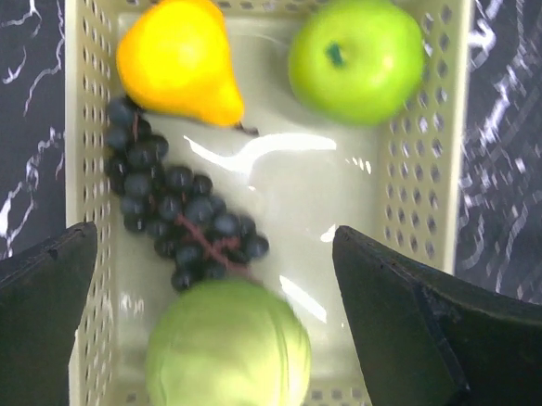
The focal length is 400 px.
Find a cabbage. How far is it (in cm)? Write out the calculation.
Location: (230, 345)
Edge pixels: (148, 342), (309, 342)
Apparent size = 309 - 148 = 161 px
Real size ≈ 8.7 cm
Depth = focal length · real size / apparent size = 400 · 8.7 / 161 = 21.6 cm
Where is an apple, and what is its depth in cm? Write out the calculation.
Location: (355, 65)
Edge pixels: (299, 31), (418, 85)
Apparent size = √((418 - 299)² + (85 - 31)²) = 131 px
Real size ≈ 7.4 cm
Depth = focal length · real size / apparent size = 400 · 7.4 / 131 = 22.6 cm
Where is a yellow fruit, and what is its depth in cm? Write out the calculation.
Location: (173, 48)
Edge pixels: (160, 1), (187, 116)
Apparent size = √((187 - 160)² + (116 - 1)²) = 118 px
Real size ≈ 6.4 cm
Depth = focal length · real size / apparent size = 400 · 6.4 / 118 = 21.7 cm
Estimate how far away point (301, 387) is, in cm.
20.9
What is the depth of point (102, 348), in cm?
25.9
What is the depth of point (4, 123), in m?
0.279
